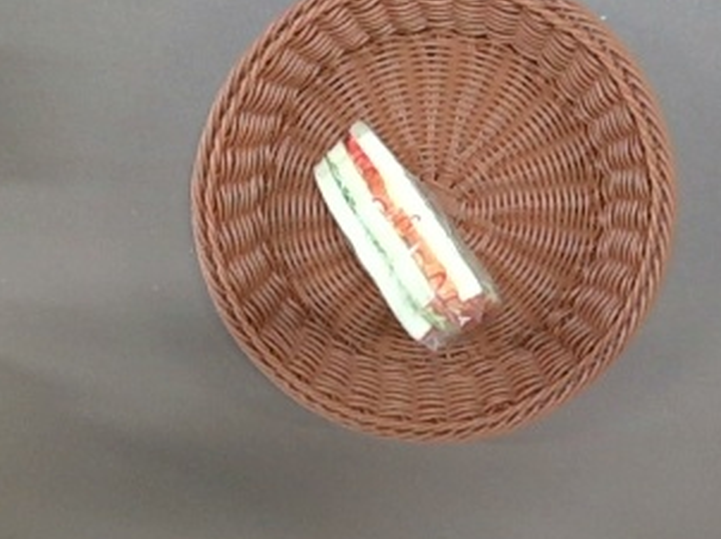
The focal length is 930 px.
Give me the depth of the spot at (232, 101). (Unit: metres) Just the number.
0.561
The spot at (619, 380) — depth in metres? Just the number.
0.633
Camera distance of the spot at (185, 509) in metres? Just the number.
0.667
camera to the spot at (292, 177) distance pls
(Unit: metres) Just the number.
0.610
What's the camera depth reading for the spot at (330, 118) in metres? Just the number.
0.601
